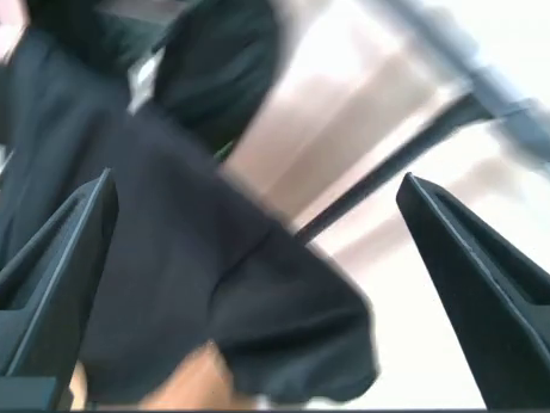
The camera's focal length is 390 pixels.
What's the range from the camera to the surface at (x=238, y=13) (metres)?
~0.599 metres
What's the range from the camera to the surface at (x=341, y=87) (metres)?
~0.644 metres
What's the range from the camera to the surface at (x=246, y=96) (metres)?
~0.696 metres
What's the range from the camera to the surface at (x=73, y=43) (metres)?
~0.548 metres
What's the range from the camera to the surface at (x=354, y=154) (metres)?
~0.714 metres
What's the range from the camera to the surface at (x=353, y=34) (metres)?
~0.592 metres
